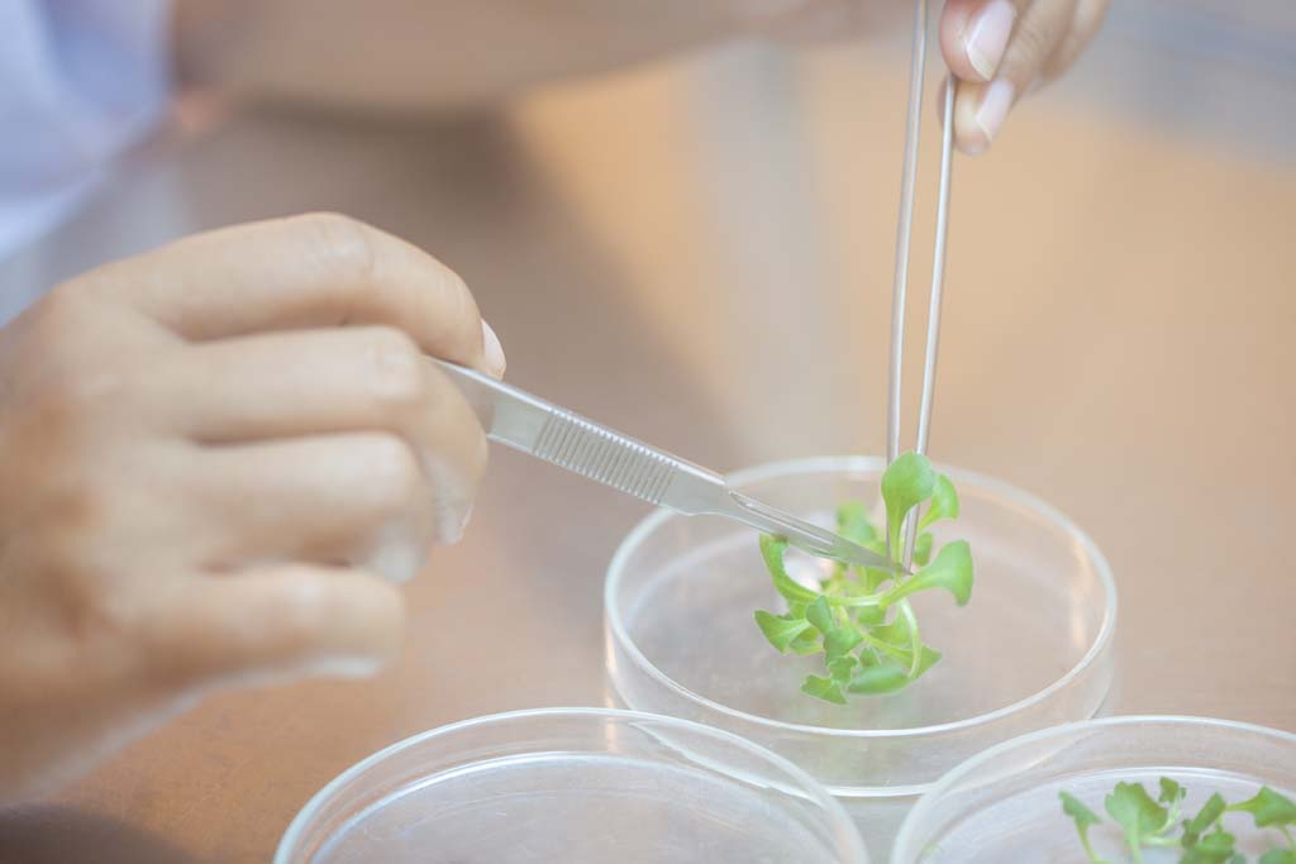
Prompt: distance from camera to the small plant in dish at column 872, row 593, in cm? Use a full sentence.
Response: Looking through the camera, the small plant in dish at column 872, row 593 is about 40.8 cm away.

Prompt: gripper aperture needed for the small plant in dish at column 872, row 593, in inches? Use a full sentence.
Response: The small plant in dish at column 872, row 593 has a width of 1.4 in.

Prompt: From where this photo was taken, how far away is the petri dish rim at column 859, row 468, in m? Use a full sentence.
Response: The distance from the camera to the petri dish rim at column 859, row 468 is 0.458 m.

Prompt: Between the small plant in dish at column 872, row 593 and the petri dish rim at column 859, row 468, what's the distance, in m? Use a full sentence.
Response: The distance from the small plant in dish at column 872, row 593 to the petri dish rim at column 859, row 468 is 0.054 m.

